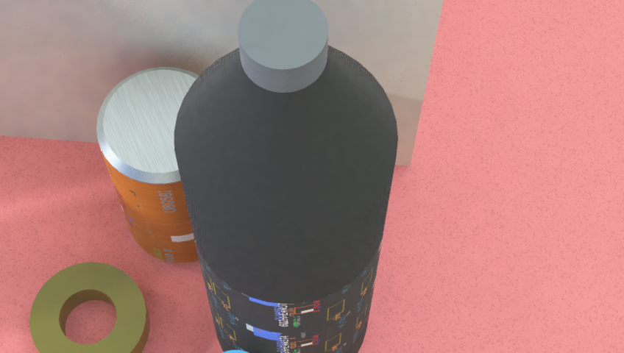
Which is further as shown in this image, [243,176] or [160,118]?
[160,118]

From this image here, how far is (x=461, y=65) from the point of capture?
740mm

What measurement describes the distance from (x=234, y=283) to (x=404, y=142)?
20.6 centimetres

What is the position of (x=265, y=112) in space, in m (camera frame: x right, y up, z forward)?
(-0.016, 0.022, 0.407)

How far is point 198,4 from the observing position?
0.563 meters

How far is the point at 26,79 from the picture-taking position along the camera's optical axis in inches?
25.52

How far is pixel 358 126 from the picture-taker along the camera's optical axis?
0.430 m

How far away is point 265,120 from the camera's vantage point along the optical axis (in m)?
0.409

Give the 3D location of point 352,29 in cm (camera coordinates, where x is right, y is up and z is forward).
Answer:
(2.0, 7.2, 57.3)

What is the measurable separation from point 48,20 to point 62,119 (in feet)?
0.369

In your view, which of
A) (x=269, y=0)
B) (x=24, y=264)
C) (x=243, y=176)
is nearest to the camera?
(x=269, y=0)

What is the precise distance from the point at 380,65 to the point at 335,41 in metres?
0.032

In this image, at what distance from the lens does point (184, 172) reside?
0.450m

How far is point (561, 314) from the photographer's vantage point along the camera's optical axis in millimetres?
673

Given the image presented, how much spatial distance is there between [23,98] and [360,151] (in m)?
0.301

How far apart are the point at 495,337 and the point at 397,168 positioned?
4.65 inches

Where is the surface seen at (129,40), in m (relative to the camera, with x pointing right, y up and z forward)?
(-0.094, 0.070, 0.601)

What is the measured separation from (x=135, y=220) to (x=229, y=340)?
0.087 meters

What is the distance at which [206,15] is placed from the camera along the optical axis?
22.54 inches

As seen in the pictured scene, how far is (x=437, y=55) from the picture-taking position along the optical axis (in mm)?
743

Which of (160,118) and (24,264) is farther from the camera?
(24,264)

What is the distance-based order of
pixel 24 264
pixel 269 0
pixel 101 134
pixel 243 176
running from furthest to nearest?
pixel 24 264, pixel 101 134, pixel 243 176, pixel 269 0
